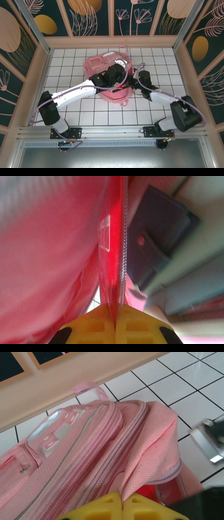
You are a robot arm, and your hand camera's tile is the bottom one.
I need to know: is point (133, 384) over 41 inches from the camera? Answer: nope
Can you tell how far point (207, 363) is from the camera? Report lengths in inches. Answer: 20.0 inches
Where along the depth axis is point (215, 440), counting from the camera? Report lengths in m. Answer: 0.138 metres
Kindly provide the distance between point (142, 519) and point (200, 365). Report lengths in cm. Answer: 56.8 centimetres
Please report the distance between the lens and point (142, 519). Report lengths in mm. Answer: 71 millimetres
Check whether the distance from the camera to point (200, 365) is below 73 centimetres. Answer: yep
